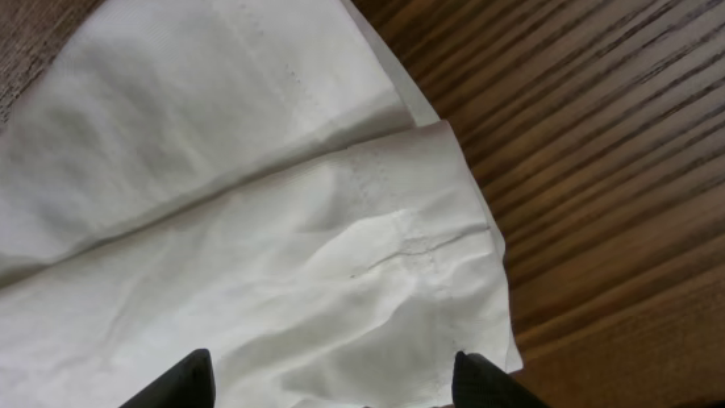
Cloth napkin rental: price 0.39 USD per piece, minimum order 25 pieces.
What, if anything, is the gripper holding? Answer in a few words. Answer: Nothing between its fingers
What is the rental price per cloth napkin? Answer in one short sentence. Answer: The rental price is 0.39 USD per piece.
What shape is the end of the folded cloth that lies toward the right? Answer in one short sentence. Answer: It is roughly rectangular, with fairly straight edges and corners.
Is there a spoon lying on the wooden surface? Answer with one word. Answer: No
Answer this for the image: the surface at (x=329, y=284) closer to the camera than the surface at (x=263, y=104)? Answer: No.
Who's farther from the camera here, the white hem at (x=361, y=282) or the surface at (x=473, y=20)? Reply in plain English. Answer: Of the white hem at (x=361, y=282) and the surface at (x=473, y=20), the camera is farther from the white hem at (x=361, y=282).
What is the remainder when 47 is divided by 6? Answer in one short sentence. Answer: The remainder is 5.
